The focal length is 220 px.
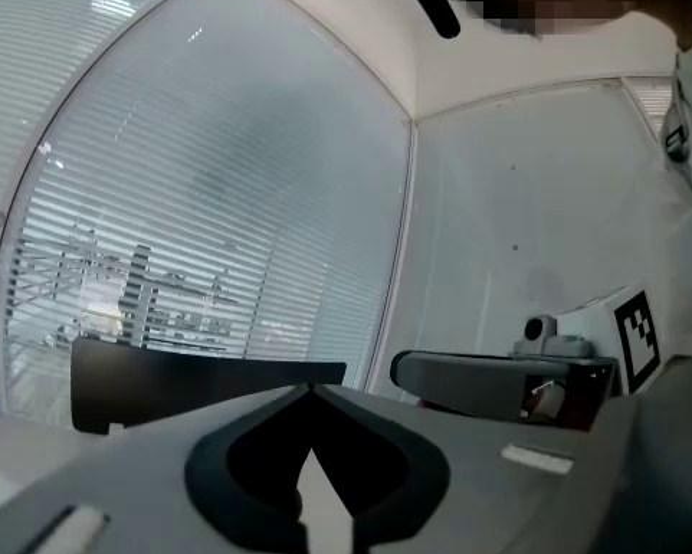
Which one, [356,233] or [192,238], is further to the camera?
[356,233]

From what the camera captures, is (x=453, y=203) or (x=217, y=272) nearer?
(x=217, y=272)

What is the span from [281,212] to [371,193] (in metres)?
0.41

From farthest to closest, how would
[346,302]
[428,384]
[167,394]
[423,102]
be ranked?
[423,102] > [346,302] > [167,394] > [428,384]

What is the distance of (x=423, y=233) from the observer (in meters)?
0.93

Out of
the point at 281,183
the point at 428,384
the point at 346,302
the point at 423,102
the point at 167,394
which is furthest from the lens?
the point at 423,102

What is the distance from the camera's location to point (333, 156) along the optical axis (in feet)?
2.21

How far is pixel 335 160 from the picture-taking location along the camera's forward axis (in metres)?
0.68

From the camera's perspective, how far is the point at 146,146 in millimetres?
300

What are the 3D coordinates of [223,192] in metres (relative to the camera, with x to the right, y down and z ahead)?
(-0.281, -0.204, 0.440)

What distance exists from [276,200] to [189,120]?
29.8cm

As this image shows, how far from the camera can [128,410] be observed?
272 millimetres

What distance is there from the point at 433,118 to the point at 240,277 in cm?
123.2

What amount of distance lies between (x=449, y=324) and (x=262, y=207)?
0.74 m

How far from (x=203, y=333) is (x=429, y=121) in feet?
4.52

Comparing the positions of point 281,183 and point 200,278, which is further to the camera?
point 281,183

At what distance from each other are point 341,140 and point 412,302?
68.1cm

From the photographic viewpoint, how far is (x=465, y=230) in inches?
32.02

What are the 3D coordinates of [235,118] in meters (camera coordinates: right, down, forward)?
(-0.265, -0.408, 0.434)

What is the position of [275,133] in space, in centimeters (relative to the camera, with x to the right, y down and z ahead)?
(-18.3, -40.4, 51.9)

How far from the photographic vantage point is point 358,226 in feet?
2.56

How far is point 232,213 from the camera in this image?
0.46m

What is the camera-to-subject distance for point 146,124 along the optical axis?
0.949 feet
